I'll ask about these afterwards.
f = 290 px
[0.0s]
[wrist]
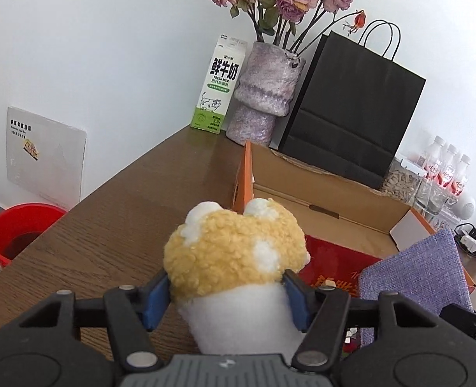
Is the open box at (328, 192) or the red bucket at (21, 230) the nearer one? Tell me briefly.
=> The closer one is the open box.
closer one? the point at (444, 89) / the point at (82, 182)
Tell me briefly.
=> The closer one is the point at (444, 89).
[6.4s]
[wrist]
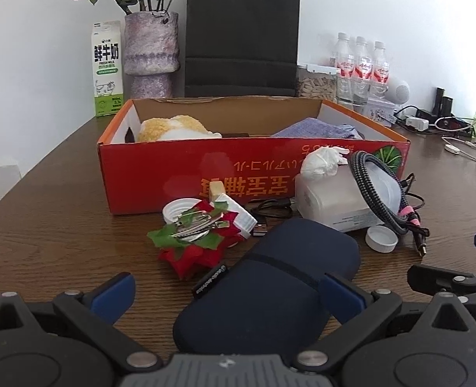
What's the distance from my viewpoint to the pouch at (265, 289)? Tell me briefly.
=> The pouch at (265, 289) sits about 15.1 centimetres away.
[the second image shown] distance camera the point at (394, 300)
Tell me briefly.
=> It's 8.5 centimetres away.
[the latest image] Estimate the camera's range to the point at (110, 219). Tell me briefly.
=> 25.6 centimetres.
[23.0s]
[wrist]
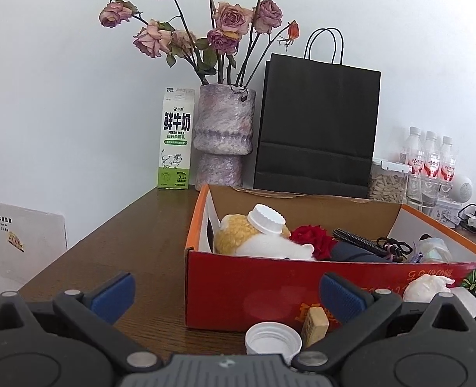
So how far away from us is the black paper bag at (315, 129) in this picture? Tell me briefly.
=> I'd say 60.1 centimetres.
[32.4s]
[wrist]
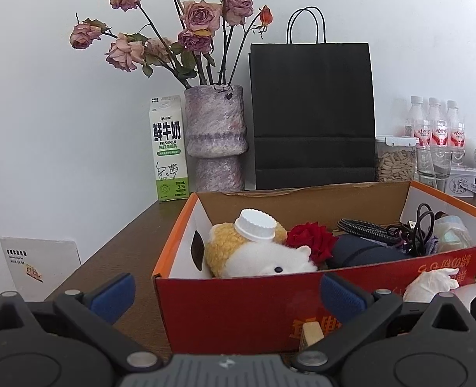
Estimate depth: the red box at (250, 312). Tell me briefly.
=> Somewhere near 17.6 centimetres.
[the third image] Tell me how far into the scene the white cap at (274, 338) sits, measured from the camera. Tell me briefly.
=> Maybe 19.5 centimetres.
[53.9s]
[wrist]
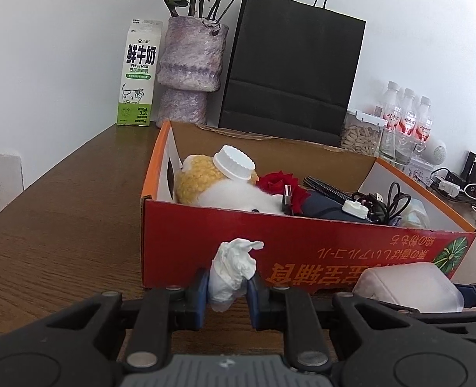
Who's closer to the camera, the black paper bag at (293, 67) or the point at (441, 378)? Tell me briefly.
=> The point at (441, 378) is nearer.
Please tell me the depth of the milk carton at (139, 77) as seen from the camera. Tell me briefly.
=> 54.3 centimetres from the camera.
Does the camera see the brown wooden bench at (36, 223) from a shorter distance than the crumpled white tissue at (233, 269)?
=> no
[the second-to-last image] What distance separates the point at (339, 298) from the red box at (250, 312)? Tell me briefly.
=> I'd say 8.0 centimetres.
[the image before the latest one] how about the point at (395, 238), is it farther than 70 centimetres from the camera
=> no
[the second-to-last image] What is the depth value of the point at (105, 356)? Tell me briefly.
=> The point at (105, 356) sits about 5.8 centimetres away.
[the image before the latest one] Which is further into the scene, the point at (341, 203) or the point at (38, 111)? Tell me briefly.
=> I'd go with the point at (38, 111).
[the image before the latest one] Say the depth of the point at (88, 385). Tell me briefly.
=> 4.4 centimetres, roughly.
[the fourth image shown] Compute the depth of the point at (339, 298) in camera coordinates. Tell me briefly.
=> It's about 11.2 centimetres away.
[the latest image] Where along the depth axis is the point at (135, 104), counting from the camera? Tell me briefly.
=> Approximately 56.5 centimetres.
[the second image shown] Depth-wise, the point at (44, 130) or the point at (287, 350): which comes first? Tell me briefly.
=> The point at (287, 350) sits closer.
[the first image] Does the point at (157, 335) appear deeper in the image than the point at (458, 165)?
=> no
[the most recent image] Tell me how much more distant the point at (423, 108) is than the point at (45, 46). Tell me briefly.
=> My estimate is 9.2 centimetres.
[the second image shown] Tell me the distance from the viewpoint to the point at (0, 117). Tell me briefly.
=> I'd estimate 66.6 centimetres.
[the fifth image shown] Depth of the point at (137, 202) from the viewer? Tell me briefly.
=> Depth: 30.2 centimetres.
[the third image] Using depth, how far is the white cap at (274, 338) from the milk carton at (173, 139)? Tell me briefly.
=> Estimated: 52.4 centimetres.
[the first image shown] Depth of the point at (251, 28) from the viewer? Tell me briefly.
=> It's 65.7 centimetres away.
